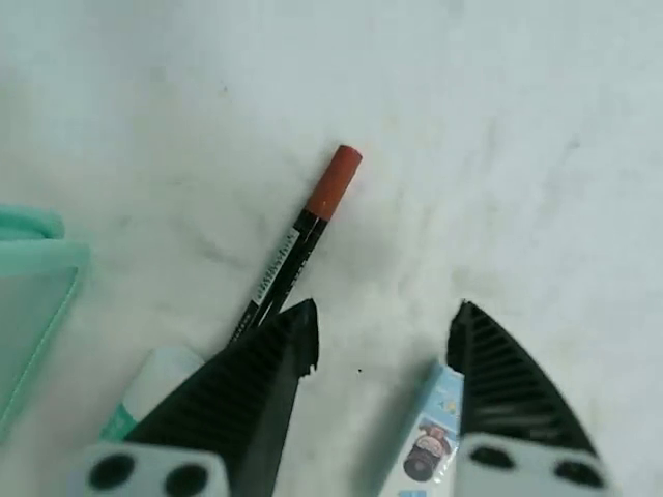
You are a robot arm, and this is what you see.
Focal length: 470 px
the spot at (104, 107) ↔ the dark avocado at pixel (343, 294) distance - dark avocado not found
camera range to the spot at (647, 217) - 15.7cm
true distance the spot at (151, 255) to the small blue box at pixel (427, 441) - 11.4cm
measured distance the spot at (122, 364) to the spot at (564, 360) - 15.4cm
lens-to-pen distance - 15.8cm
